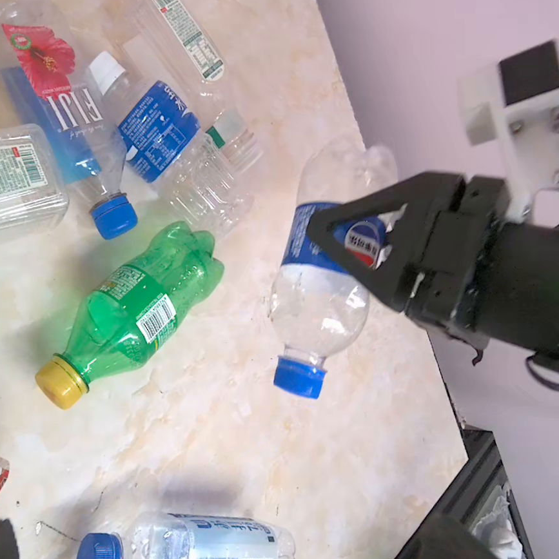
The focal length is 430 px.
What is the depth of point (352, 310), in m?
0.250
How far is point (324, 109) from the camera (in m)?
0.559
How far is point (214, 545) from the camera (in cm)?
29.8
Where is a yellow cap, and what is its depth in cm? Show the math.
Position in the image: (60, 380)
Edges: (44, 366), (78, 399)
Size in pixels = √((78 - 44)² + (399 - 366)²) = 47 px
Real size ≈ 2.9 cm
Depth = focal length × real size / size in pixels = 430 × 2.9 / 47 = 26.5 cm
